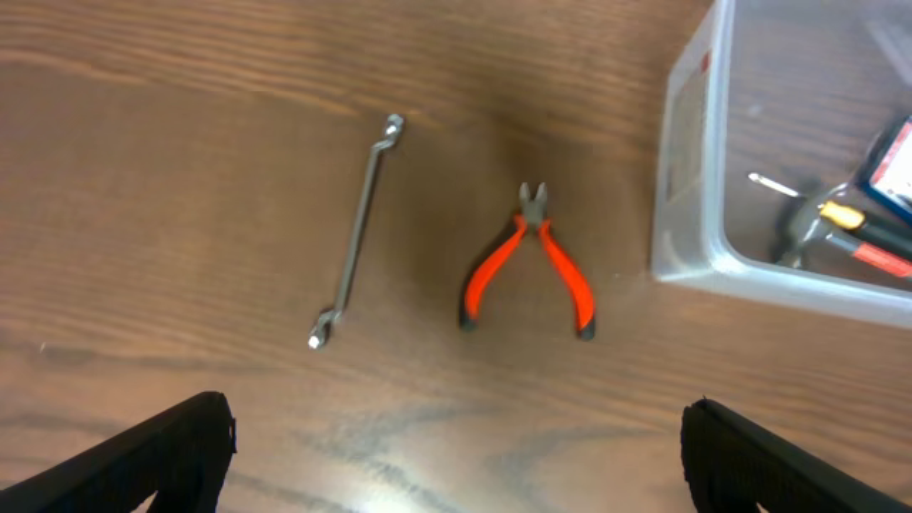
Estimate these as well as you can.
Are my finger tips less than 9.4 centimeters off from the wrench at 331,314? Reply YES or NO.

NO.

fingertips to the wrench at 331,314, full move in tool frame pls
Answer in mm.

Left 83 millimeters, down 93 millimeters, forward 183 millimeters.

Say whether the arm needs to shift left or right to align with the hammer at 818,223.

Right.

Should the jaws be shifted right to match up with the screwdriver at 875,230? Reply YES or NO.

YES.

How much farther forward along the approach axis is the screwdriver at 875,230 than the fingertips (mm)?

Roughly 210 millimeters.

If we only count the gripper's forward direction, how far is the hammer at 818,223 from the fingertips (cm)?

Roughly 21.4 centimeters.

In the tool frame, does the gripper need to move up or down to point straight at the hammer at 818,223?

Down.

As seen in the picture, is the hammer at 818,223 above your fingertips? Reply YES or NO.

YES.

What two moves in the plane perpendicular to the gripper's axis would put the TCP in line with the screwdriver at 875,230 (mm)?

Right 276 millimeters, down 45 millimeters.

